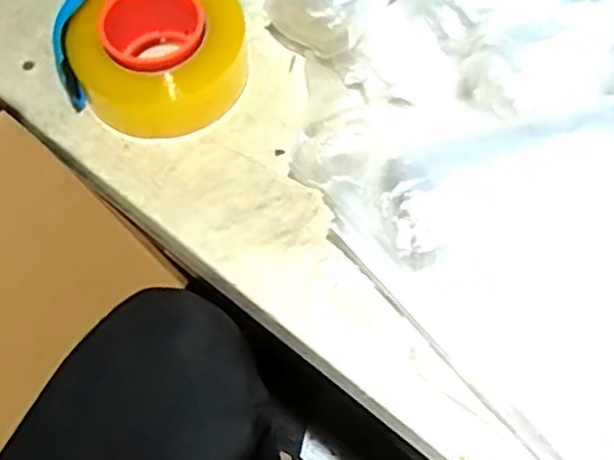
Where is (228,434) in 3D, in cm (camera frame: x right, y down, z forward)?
(-4.8, 12.5, 42.8)

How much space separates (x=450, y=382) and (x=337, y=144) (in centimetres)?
18.5

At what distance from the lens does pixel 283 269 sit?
47.3 centimetres

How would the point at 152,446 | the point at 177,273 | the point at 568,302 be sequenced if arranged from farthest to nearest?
the point at 177,273 → the point at 568,302 → the point at 152,446

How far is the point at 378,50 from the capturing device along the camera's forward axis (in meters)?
0.53

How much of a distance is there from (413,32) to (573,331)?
243 millimetres

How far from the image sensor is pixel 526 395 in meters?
0.43

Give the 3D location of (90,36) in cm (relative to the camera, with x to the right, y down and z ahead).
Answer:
(-15.9, -14.2, 50.3)

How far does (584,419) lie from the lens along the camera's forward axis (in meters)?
0.43

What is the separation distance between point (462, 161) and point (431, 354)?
0.12 meters

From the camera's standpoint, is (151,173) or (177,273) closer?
(151,173)

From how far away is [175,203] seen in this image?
0.49 metres

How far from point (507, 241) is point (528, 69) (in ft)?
0.40

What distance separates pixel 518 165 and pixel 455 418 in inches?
6.18

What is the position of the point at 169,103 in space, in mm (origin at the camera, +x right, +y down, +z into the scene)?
(-103, -95, 516)

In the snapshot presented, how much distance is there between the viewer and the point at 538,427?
427mm

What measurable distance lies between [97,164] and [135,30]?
113mm

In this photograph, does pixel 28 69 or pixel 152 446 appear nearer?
pixel 152 446

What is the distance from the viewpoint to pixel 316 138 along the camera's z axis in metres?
0.51

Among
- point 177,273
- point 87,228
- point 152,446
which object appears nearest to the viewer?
point 152,446

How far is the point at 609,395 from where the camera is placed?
428 millimetres

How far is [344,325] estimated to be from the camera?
0.46 metres

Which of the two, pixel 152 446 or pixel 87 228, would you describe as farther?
pixel 87 228
